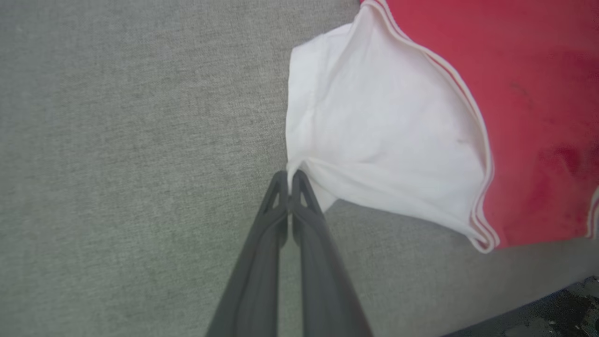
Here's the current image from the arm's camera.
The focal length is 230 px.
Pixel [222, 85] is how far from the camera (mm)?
It's roughly 132 mm from the lens.
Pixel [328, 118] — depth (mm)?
It's about 127 mm away.
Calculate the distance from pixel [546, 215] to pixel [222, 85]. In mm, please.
roughly 205 mm
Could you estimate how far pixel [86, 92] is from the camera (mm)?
Approximately 127 mm.
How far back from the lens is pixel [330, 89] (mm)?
128 mm from the camera.
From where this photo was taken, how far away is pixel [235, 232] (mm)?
Its depth is about 122 mm.
